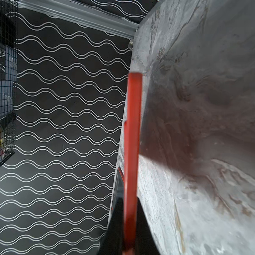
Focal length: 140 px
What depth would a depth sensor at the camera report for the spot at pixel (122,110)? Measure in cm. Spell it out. Forty-eight centimetres
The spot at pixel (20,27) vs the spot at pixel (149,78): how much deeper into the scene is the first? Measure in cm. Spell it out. Ten centimetres
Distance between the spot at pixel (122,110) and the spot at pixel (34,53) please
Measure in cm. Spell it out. Twenty-eight centimetres
